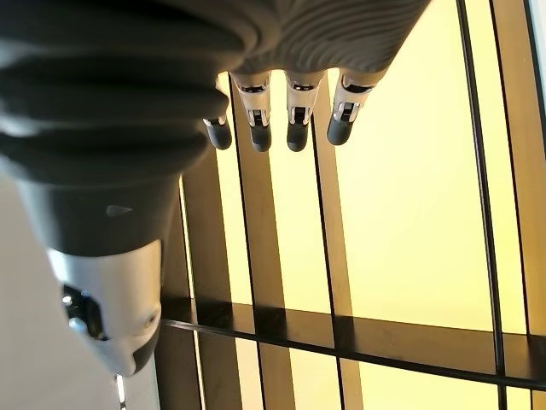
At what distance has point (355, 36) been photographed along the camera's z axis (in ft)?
0.24

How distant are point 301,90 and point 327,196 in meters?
0.49

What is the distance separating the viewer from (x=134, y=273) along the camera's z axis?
66mm

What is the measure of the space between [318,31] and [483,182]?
43.7cm

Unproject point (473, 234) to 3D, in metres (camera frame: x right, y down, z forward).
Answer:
(0.395, 0.030, 0.499)

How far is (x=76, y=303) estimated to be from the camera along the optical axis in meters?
0.07

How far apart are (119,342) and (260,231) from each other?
1.949 ft

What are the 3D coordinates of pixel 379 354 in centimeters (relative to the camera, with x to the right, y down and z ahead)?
(20.6, 23.7, 46.8)

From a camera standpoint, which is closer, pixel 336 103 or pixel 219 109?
pixel 219 109

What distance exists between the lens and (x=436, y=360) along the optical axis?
1.418 feet

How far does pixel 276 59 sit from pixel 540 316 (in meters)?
0.60

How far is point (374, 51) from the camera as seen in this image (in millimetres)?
80

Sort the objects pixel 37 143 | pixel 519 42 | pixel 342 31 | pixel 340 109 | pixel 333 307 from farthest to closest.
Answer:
1. pixel 333 307
2. pixel 519 42
3. pixel 340 109
4. pixel 342 31
5. pixel 37 143

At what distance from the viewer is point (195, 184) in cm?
73.2

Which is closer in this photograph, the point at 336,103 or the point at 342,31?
the point at 342,31

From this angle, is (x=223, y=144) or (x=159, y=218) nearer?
(x=159, y=218)

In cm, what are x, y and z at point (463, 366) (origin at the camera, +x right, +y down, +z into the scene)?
(30.7, 22.3, 40.5)

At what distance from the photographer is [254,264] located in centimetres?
64.8

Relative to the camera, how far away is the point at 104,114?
0.155 feet

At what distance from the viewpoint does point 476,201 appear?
49.3 cm

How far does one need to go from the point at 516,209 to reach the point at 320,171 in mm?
351

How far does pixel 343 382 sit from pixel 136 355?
0.64 meters

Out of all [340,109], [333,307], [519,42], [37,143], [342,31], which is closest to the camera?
[37,143]
